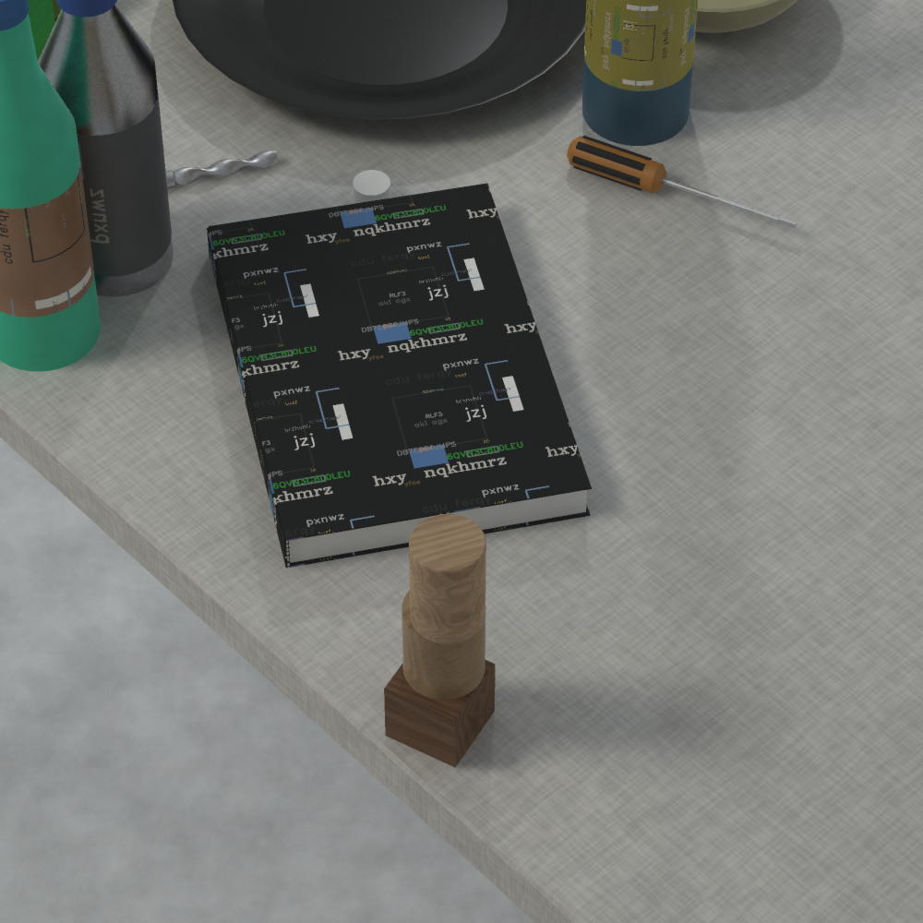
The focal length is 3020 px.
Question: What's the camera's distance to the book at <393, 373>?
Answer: Approximately 5.0ft.

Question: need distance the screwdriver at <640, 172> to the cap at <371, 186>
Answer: Approximately 0.5ft.

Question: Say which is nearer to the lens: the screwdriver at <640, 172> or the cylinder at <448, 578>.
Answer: The cylinder.

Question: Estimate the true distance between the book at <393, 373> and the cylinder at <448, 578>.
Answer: Approximately 0.8ft.

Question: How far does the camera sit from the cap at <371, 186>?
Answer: Approximately 5.3ft.

